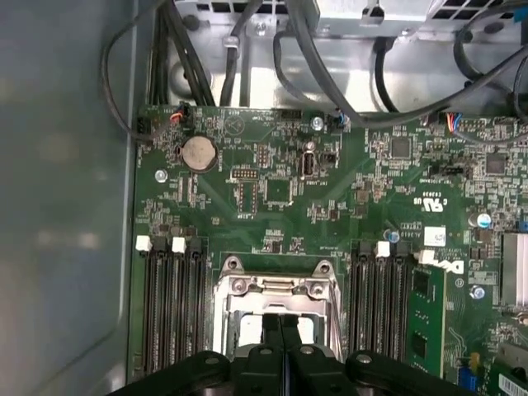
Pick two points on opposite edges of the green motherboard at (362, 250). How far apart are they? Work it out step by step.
Real size ≈ 21.8 cm
Endpoints: (135, 241), (503, 256)
Size in the image = √((503 − 135)² + (256 − 241)²) = 368 px
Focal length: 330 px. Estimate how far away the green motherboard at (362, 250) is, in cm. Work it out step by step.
Distance from the camera = focal length × real size ÷ size in the image = 330 × 21.8 ÷ 368 = 19.5 cm
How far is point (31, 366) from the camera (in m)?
0.122
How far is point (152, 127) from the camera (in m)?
0.202
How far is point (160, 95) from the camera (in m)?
0.215
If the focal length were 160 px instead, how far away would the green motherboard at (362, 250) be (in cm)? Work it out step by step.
Distance from the camera = focal length × real size ÷ size in the image = 160 × 21.8 ÷ 368 = 9.5 cm
